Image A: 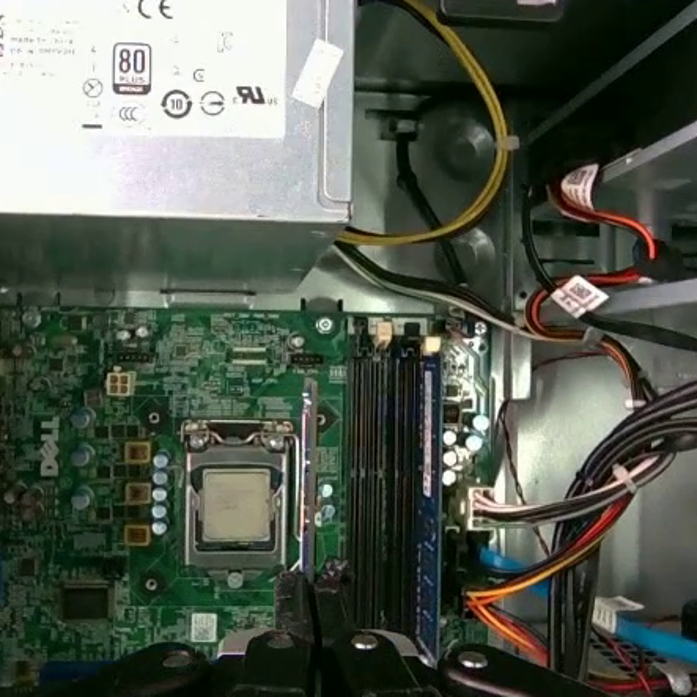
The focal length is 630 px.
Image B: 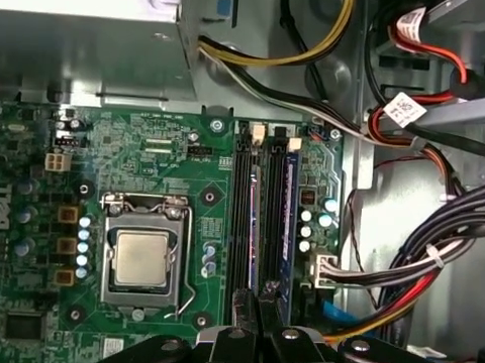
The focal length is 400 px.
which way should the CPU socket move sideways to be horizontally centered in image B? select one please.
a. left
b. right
b
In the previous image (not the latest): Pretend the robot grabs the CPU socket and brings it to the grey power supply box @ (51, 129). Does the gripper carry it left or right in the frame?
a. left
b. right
a
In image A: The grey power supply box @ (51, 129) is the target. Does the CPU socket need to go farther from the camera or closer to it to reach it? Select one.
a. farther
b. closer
b
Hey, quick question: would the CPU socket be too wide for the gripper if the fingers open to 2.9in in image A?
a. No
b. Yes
a
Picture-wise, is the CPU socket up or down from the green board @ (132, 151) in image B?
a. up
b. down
b
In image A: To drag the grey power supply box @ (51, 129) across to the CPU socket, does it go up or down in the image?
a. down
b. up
a
